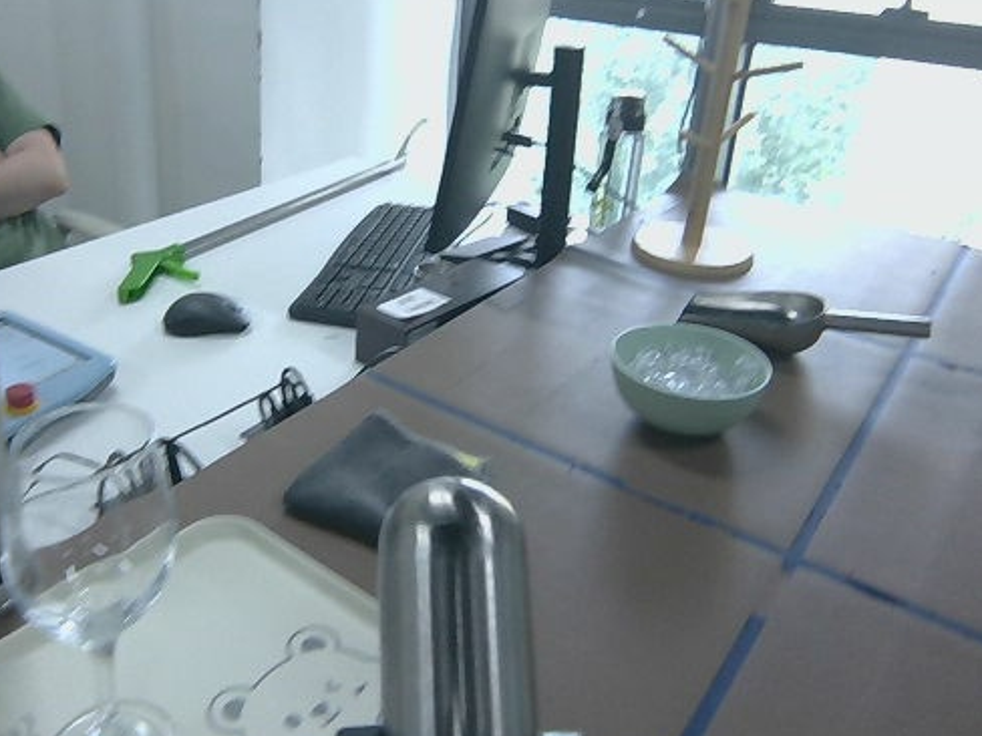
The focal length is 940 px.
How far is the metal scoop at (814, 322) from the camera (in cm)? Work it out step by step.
Actual span: about 19.8 cm
Edges: (693, 322), (930, 322)
Span in the image = 930 - 693 = 237 px
Depth = focal length * actual span / span in the image = 940 * 19.8 / 237 = 78.5 cm
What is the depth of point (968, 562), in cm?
56.8
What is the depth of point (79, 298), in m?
1.06
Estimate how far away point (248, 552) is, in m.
0.57
